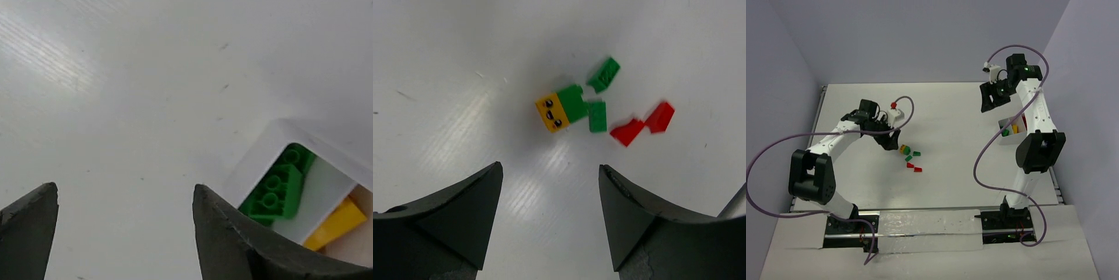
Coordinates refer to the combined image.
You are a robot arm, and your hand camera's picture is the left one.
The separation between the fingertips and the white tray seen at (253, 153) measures 0.207 m.
